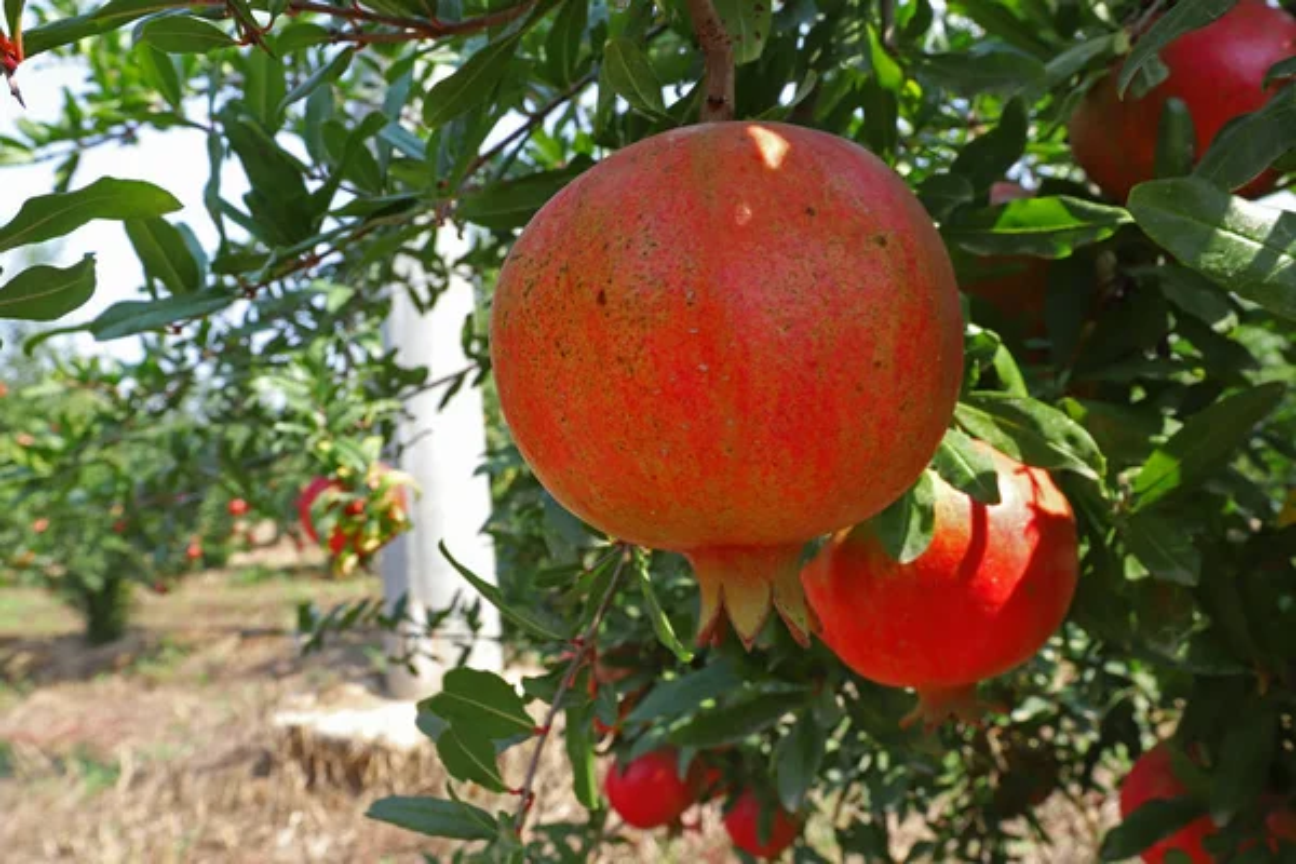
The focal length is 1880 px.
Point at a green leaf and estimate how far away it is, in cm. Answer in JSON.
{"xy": [1035, 227], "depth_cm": 47.9}
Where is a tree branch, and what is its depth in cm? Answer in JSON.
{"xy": [567, 685], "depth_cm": 51.7}
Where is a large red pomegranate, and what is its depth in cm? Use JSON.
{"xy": [729, 348], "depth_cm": 37.1}
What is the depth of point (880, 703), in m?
0.682
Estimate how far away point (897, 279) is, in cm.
38.1
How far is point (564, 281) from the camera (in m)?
0.385
